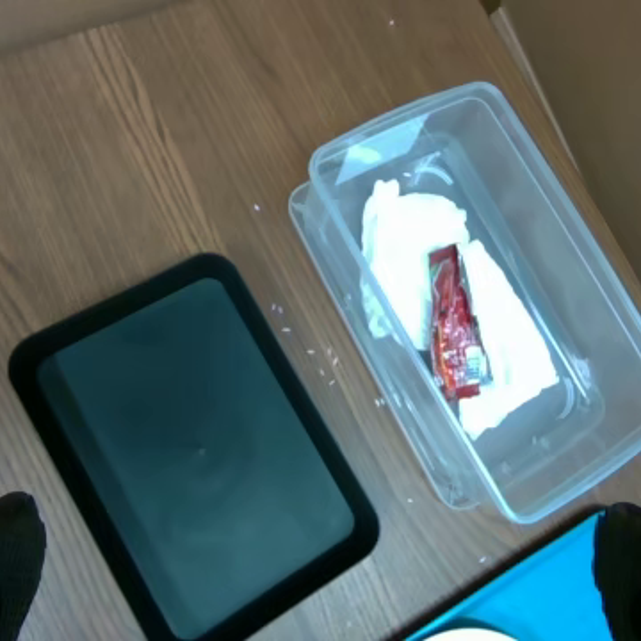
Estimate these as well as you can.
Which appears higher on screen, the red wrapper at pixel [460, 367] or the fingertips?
the red wrapper at pixel [460, 367]
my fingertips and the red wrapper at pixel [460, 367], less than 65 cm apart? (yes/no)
yes
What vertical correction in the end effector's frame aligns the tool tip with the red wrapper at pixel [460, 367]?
18.2 cm down
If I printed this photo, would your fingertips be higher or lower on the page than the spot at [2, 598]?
higher
